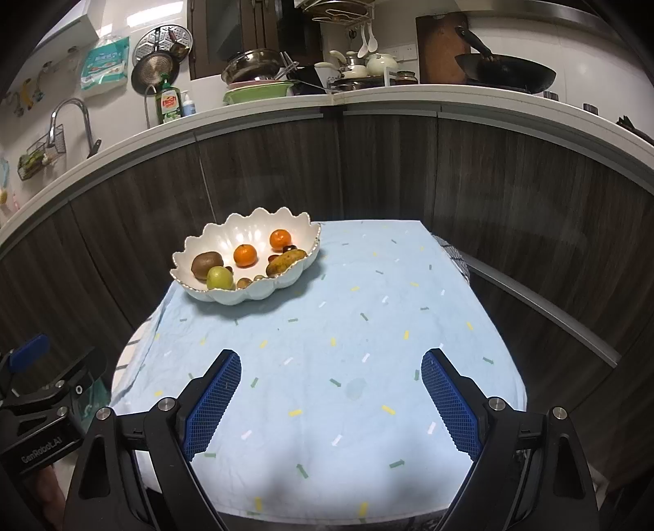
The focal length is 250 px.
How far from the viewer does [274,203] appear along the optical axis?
2.443 ft

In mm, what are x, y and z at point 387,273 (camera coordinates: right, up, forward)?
(101, 15, 437)

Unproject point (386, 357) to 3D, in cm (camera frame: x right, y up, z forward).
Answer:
(6.9, -9.4, 29.8)

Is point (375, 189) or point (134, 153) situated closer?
point (134, 153)

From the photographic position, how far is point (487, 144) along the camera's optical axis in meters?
0.374

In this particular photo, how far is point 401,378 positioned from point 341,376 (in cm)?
7.1

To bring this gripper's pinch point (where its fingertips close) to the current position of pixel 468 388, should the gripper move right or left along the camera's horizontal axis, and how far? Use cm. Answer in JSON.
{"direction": "right", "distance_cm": 4.9}

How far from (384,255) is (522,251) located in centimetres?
30.1

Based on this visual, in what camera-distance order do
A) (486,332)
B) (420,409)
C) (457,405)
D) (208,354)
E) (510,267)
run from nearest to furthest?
(457,405), (420,409), (486,332), (208,354), (510,267)

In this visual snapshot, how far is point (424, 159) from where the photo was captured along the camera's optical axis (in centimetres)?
52.4

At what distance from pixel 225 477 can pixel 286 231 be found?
1.433ft

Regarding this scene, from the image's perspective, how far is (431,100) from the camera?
405 mm

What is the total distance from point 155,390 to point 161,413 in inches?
11.47

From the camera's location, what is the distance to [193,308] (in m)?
0.397

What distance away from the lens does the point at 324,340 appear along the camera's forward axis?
33.0cm

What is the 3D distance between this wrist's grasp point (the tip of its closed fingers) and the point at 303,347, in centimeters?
20.4

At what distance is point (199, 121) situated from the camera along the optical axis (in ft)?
1.563

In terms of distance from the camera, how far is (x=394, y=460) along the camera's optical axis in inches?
7.56

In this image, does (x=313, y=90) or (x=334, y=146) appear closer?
(x=334, y=146)

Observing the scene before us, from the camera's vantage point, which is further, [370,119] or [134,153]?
[370,119]

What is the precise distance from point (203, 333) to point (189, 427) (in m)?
0.329

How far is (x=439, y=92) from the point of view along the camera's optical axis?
1.233 ft

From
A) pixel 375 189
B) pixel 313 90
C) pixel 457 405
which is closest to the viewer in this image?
pixel 457 405

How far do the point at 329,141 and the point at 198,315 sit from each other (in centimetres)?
66.5

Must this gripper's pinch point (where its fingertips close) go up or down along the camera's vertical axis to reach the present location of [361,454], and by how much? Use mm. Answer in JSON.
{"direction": "down", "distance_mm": 131}

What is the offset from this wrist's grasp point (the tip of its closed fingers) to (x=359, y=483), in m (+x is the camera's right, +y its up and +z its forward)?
(0.026, -0.150, 0.049)

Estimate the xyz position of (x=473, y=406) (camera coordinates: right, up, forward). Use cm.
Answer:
(4.7, -4.1, 6.7)
